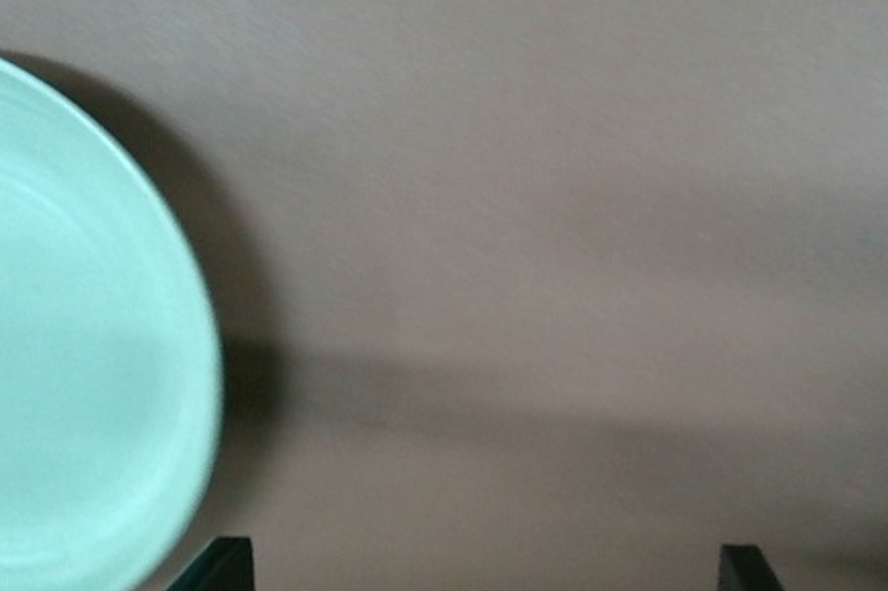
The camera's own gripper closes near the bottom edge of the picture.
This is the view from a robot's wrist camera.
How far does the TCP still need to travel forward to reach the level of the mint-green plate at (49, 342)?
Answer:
10.0 centimeters.
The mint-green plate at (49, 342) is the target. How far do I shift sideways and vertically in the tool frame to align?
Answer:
15.3 centimeters to the left / 3.6 centimeters up.
